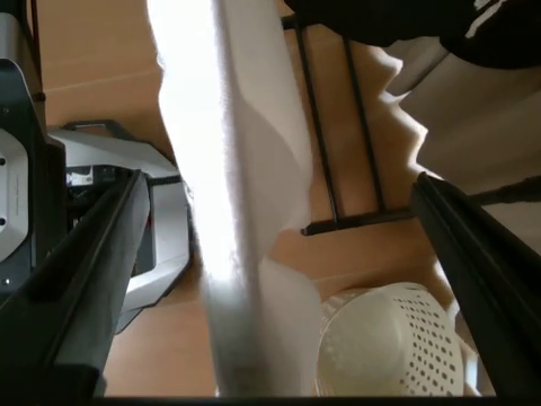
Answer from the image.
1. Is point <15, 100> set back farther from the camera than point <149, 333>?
nope
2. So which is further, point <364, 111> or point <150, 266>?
point <364, 111>
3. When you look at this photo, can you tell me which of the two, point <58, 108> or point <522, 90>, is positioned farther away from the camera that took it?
point <58, 108>
